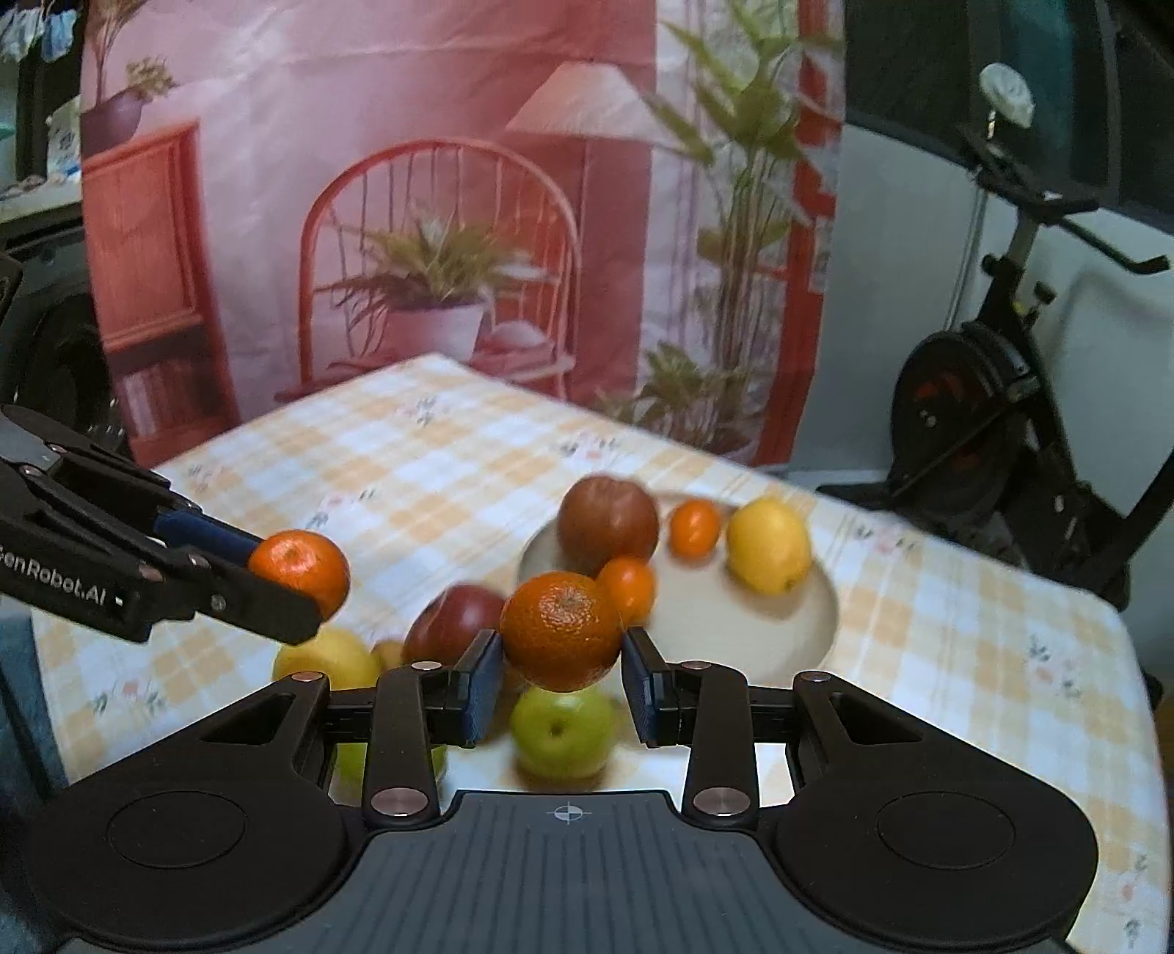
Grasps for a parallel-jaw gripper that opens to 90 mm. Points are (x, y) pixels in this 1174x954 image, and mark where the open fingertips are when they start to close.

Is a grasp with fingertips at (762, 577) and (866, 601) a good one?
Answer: No

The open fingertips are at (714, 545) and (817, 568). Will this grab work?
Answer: Yes

